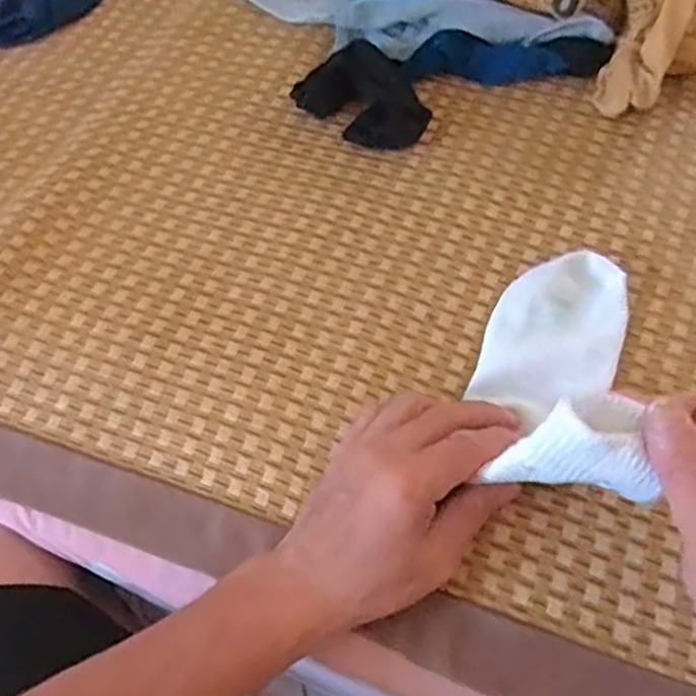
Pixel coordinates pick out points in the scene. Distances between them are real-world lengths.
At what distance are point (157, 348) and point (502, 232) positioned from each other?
260 mm

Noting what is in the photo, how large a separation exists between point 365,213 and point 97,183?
214mm

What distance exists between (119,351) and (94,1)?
15.29 inches

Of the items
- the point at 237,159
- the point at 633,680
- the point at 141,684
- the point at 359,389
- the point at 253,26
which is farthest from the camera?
the point at 253,26

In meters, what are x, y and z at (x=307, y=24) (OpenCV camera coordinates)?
(-0.036, -0.289, 0.655)

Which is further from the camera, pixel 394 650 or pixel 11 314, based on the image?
pixel 11 314

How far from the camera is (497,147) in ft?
1.877

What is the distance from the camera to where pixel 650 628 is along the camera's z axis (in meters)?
0.400

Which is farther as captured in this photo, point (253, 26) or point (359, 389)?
point (253, 26)

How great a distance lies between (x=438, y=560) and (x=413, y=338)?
16.1cm

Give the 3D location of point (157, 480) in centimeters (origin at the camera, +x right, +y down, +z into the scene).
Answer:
(-12.0, 8.4, 46.4)

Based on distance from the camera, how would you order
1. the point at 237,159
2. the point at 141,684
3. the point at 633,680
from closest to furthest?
1. the point at 141,684
2. the point at 633,680
3. the point at 237,159

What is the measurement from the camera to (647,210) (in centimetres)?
53.3

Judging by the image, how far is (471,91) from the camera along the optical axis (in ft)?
1.974

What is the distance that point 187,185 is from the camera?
57.7 centimetres

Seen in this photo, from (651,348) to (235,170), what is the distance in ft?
1.097

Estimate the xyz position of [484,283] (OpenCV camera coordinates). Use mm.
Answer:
(97, -46, 519)

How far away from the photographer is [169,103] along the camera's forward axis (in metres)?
0.618

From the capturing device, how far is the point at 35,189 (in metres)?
0.571

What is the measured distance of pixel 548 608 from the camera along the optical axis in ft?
1.348

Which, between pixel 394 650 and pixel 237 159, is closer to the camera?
pixel 394 650

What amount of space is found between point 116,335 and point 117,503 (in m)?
0.117

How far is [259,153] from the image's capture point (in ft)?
1.915
